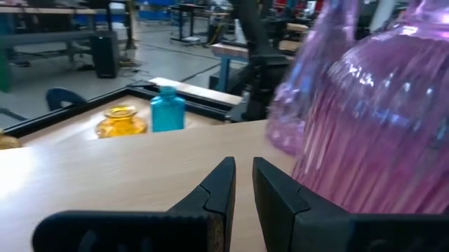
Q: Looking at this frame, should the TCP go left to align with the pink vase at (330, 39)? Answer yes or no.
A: No.
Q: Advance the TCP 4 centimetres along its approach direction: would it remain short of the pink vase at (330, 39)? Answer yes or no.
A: Yes.
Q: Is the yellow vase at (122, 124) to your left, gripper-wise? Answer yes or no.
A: Yes.
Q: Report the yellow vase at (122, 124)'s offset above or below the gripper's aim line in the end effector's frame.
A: Down by 5 centimetres.
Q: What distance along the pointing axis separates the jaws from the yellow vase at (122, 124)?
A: Approx. 22 centimetres.
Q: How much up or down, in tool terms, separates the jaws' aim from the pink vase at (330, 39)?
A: Up by 6 centimetres.
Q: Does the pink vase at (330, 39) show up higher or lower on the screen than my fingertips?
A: Higher.
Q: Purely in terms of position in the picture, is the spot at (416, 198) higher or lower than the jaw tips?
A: Lower.
